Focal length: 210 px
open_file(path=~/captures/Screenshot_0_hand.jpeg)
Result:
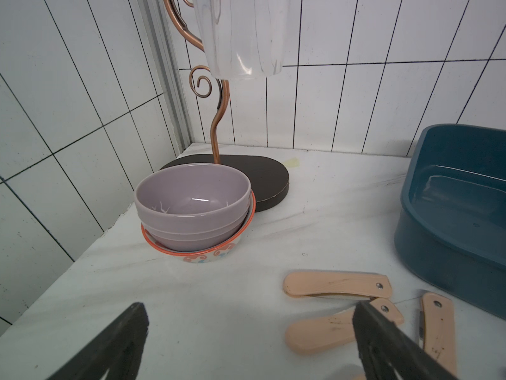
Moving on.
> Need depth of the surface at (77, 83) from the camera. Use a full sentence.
Looking through the camera, the surface at (77, 83) is about 28.5 centimetres away.
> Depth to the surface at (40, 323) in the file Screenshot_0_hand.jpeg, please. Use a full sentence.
The photo places the surface at (40, 323) in the file Screenshot_0_hand.jpeg at a depth of 19.9 centimetres.
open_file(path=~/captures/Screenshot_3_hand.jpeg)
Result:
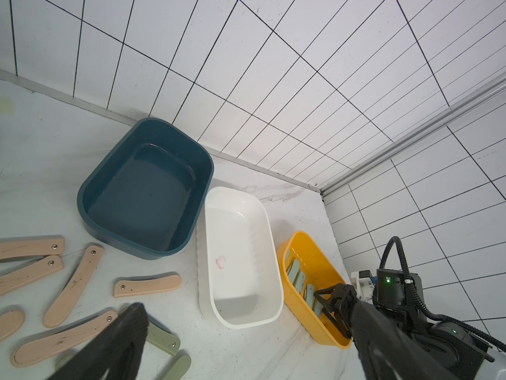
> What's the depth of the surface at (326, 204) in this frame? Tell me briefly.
The depth of the surface at (326, 204) is 92.4 centimetres.
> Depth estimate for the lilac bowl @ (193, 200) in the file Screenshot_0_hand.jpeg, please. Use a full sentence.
The camera's distance to the lilac bowl @ (193, 200) in the file Screenshot_0_hand.jpeg comes out to 25.1 centimetres.
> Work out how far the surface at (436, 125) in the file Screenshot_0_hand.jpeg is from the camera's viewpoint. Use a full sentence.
The surface at (436, 125) in the file Screenshot_0_hand.jpeg appears at a camera distance of 30.4 centimetres.
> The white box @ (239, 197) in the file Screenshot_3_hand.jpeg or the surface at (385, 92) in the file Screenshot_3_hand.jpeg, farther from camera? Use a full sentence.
Comparing the white box @ (239, 197) in the file Screenshot_3_hand.jpeg with the surface at (385, 92) in the file Screenshot_3_hand.jpeg, the object at greater depth is the surface at (385, 92) in the file Screenshot_3_hand.jpeg.
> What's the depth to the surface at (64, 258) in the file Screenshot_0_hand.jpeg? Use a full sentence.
The estimated depth of the surface at (64, 258) in the file Screenshot_0_hand.jpeg from the camera is 27.8 centimetres.
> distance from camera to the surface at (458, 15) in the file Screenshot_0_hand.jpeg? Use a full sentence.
Seen from the camera, the surface at (458, 15) in the file Screenshot_0_hand.jpeg lies at a depth of 29.7 centimetres.
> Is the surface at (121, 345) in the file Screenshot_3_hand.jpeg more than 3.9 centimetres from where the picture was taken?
Yep.
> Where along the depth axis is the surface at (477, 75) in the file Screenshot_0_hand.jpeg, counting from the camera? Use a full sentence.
The depth at the surface at (477, 75) in the file Screenshot_0_hand.jpeg is 32.6 centimetres.
